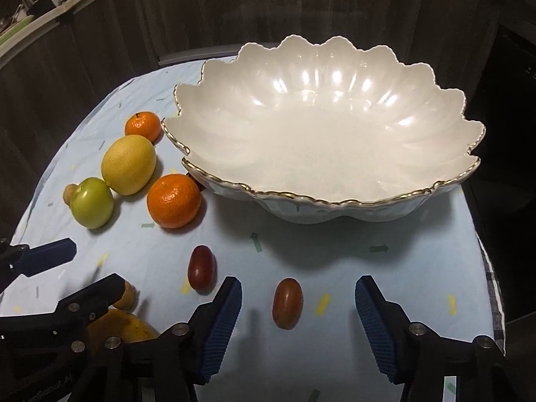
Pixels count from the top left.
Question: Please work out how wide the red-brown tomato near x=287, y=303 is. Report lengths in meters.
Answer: 0.019 m

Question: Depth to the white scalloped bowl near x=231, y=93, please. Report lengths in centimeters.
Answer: 25.0 cm

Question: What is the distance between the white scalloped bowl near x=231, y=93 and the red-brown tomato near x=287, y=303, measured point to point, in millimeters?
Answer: 232 mm

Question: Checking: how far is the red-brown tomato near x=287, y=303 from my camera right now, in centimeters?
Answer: 14.3 cm

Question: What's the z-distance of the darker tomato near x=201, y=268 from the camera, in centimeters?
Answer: 15.5 cm

